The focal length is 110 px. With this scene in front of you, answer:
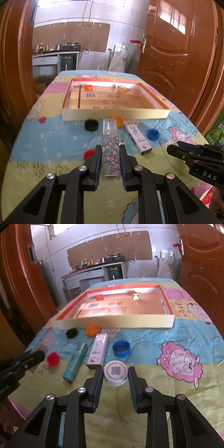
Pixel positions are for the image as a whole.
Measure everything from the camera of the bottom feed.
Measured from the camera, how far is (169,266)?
104.1cm

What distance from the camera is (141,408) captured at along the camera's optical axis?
0.06 m

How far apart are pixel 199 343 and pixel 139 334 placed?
12.6cm

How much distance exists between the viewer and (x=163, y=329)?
0.653 feet

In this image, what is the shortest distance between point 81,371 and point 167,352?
149mm

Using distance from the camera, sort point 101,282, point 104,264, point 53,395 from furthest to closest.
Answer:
point 104,264
point 101,282
point 53,395

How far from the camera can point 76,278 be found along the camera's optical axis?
1.70 metres

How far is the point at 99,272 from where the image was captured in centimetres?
155.0

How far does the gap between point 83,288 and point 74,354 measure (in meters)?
2.01

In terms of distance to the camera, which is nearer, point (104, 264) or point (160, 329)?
point (160, 329)

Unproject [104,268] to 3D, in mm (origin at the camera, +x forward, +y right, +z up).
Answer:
(1525, -138, 1123)

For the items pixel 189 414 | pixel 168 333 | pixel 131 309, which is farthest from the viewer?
pixel 131 309

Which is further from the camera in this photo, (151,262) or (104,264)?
(151,262)

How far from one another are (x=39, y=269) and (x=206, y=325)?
574mm

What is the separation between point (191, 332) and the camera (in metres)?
0.18

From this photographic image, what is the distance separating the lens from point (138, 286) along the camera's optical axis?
0.36m

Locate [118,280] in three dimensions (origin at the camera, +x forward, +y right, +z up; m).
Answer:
(0.648, 0.036, 0.377)

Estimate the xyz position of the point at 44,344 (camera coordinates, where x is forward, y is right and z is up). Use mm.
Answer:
(147, -110, -13)

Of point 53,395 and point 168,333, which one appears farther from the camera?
point 168,333

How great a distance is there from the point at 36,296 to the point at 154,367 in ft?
1.39

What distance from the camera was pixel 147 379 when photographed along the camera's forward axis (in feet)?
0.44

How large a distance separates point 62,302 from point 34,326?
281.4cm

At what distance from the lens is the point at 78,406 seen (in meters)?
0.06
